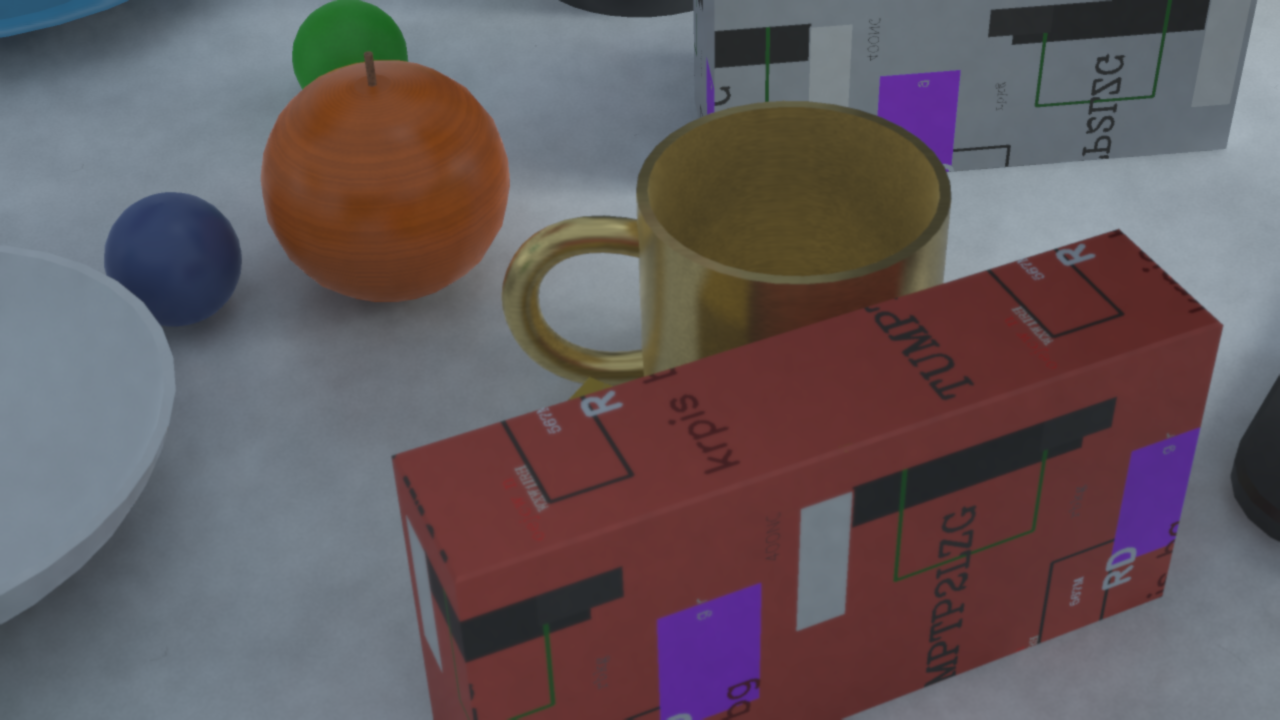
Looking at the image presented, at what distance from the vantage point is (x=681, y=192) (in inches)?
19.85

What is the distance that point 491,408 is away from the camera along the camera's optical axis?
53.1 centimetres

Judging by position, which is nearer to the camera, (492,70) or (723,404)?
(723,404)

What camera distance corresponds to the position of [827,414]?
0.39 meters

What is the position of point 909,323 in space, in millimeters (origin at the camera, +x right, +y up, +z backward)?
(60, 8, -414)

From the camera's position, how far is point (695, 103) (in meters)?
0.65

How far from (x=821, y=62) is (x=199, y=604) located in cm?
25.0

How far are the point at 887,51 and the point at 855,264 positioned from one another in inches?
3.41

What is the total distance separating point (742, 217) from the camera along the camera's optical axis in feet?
1.72

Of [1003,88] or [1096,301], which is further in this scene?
[1003,88]

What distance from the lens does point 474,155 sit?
0.54 m

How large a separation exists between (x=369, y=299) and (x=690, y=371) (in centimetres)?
17.4

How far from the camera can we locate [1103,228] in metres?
0.59

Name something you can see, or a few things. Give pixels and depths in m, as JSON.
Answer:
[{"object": "ball", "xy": [175, 256], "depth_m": 0.536}]

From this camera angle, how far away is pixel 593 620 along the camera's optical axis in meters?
0.38

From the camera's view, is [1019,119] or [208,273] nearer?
[208,273]

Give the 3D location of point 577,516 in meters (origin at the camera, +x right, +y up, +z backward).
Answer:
(-0.012, -0.031, -0.371)

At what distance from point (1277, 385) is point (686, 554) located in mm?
214
